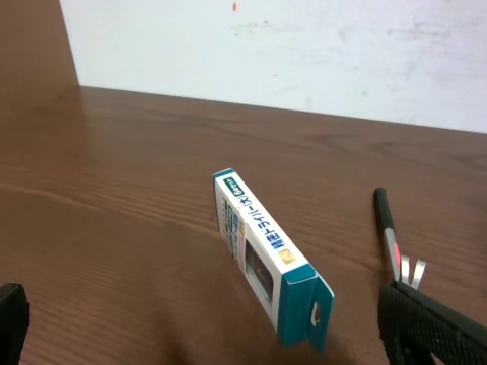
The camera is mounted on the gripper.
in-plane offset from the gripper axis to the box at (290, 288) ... right by 4.8 centimeters; down by 7.8 centimeters
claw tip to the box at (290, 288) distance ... 12.5 centimeters
